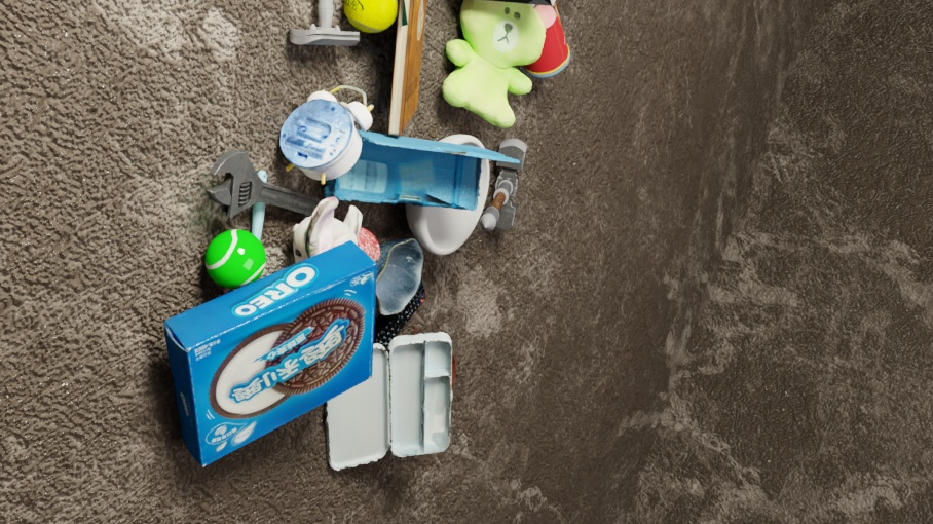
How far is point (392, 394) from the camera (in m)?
1.320
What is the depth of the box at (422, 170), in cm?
119.5
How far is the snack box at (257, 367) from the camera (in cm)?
106.6
